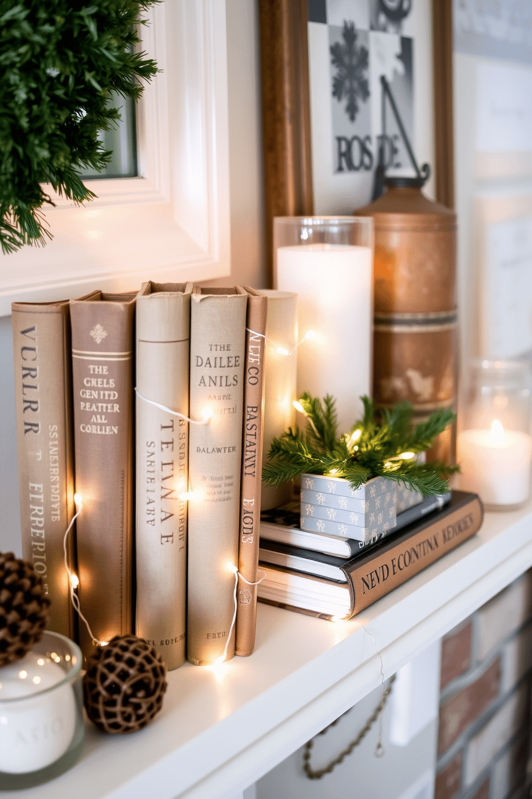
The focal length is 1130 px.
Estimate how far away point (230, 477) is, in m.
0.658
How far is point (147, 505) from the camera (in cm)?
64.9
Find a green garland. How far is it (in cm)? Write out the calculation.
Position in the image: (361, 448)
Opposite edges: (272, 446), (457, 466)
Size in pixels = sqrt((457 - 272)^2 + (466 - 446)^2) = 186 px
Actual size ≈ 12.5 cm
Distance from the camera = focal length * actual size / size in pixels = 1130 * 12.5 / 186 = 75.9 cm
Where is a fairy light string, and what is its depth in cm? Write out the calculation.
Position in the image: (74, 577)
Opposite edges: (74, 494), (95, 643)
Size in pixels = sqrt((95 - 74)^2 + (643 - 494)^2) = 150 px
Actual size ≈ 8.7 cm
Distance from the camera = focal length * actual size / size in pixels = 1130 * 8.7 / 150 = 65.5 cm
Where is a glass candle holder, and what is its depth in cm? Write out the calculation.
Position in the image: (329, 303)
Opposite edges: (318, 216), (347, 429)
Size in pixels = sqrt((347 - 318)^2 + (429 - 216)^2) = 215 px
Actual size ≈ 15.6 cm
Distance from the camera = focal length * actual size / size in pixels = 1130 * 15.6 / 215 = 82.0 cm
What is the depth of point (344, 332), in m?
0.821
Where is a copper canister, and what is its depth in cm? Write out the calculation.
Position in the image: (414, 303)
Opposite edges: (407, 178), (433, 456)
Size in pixels = sqrt((433 - 407)^2 + (456 - 178)^2) = 279 px
Actual size ≈ 22.2 cm
Distance from the camera = focal length * actual size / size in pixels = 1130 * 22.2 / 279 = 89.9 cm
